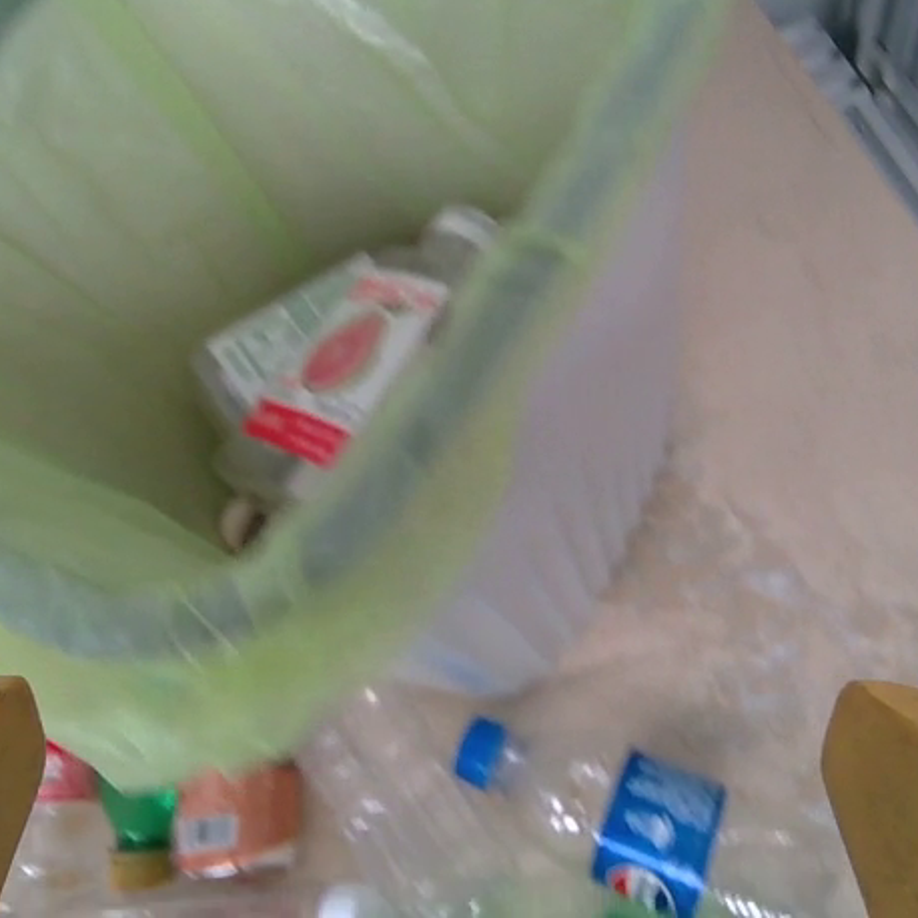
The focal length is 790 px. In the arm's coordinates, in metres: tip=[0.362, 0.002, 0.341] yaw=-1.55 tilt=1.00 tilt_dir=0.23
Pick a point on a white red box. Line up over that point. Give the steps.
White red box: at (321, 367)
Spot straight below the gripper: (640, 819)
Gap right in the picture ≈ -0.097 m
Gap up in the picture ≈ 0.161 m
Picture right, in the arm's axes = (cos(yaw), sin(yaw)) = (cos(-1.55), sin(-1.55)) = (0.021, -1.000)
Picture up, in the arm's axes = (-sin(yaw), cos(yaw)) = (1.000, 0.021)
Move = gap right × picture right + gap up × picture up = -0.097 × (0.021, -1.000) + 0.161 × (1.000, 0.021) = (0.159, 0.100) m
New position = tip + move = (0.362, 0.002) + (0.159, 0.100) = (0.521, 0.102) m
Distance to move = √(0.159² + 0.100²) = 0.188 m
Already lined up (within 0.02 m)? 0.188 ≥ 0.02, so no
